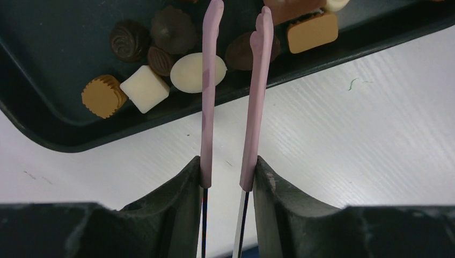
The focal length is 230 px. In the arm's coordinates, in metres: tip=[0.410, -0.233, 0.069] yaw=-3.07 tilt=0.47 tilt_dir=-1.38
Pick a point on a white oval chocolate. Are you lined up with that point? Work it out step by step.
White oval chocolate: at (186, 68)
Going straight down, the gripper lands at: (232, 125)
Error right in the image ≈ -0.030 m
Error up in the image ≈ 0.051 m
Image right, in the arm's axes = (cos(yaw), sin(yaw)) = (cos(-3.07), sin(-3.07)) = (-0.997, -0.072)
Image up, in the arm's axes = (-sin(yaw), cos(yaw)) = (0.072, -0.997)
Move = error right × image right + error up × image up = -0.030 × (-0.997, -0.072) + 0.051 × (0.072, -0.997) = (0.034, -0.049) m
Goal = tip + move = (0.410, -0.233) + (0.034, -0.049) = (0.444, -0.282) m
Distance to move = √(0.034² + (-0.049)²) = 0.060 m
Lined up (within 0.02 m)? 0.060 ≥ 0.02, so no
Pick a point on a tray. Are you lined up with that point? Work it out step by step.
Tray: at (56, 54)
Going straight down, the gripper lands at: (232, 125)
Error right in the image ≈ -0.135 m
Error up in the image ≈ 0.059 m
Image right, in the arm's axes = (cos(yaw), sin(yaw)) = (cos(-3.07), sin(-3.07)) = (-0.997, -0.072)
Image up, in the arm's axes = (-sin(yaw), cos(yaw)) = (0.072, -0.997)
Move = error right × image right + error up × image up = -0.135 × (-0.997, -0.072) + 0.059 × (0.072, -0.997) = (0.139, -0.049) m
Goal = tip + move = (0.410, -0.233) + (0.139, -0.049) = (0.549, -0.282) m
Distance to move = √(0.139² + (-0.049)²) = 0.147 m
Lined up (within 0.02 m)? 0.147 ≥ 0.02, so no
